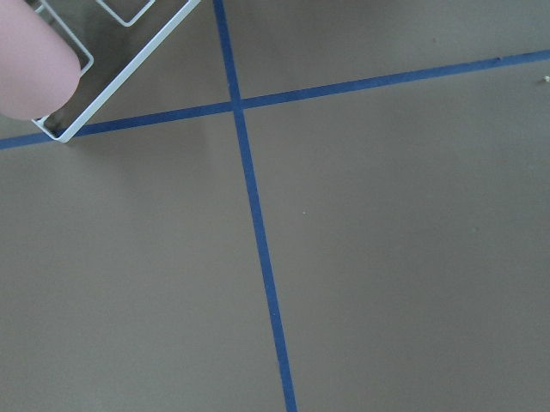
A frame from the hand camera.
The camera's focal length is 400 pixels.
pixel column 295, row 336 camera distance = 37.7 centimetres
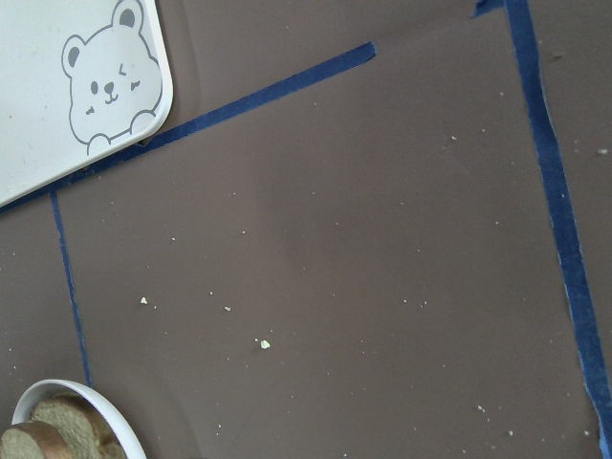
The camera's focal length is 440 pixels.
pixel column 513, row 288 camera distance = 22.3 centimetres
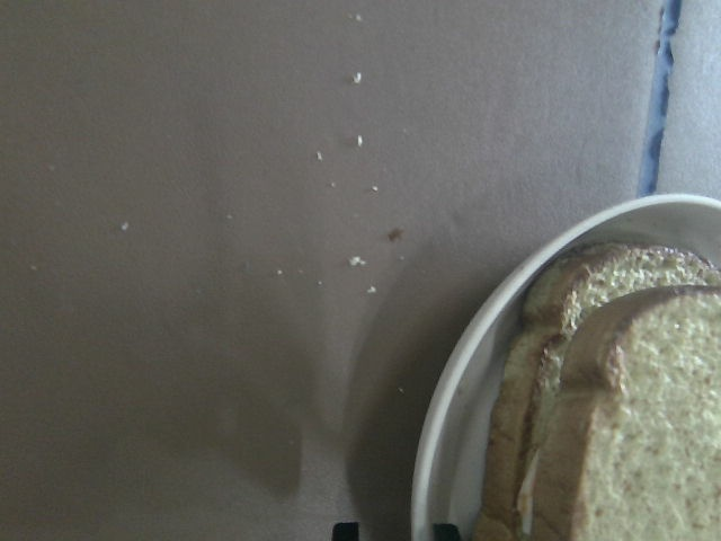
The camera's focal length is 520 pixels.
pixel column 681, row 16 camera distance = 21.1 centimetres
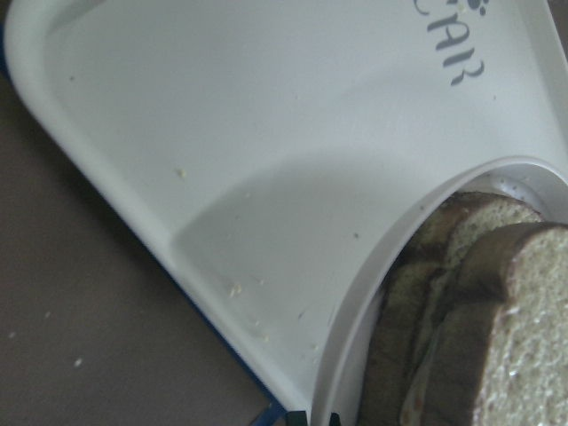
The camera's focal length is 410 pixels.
pixel column 523, row 381 camera distance = 12.6 centimetres
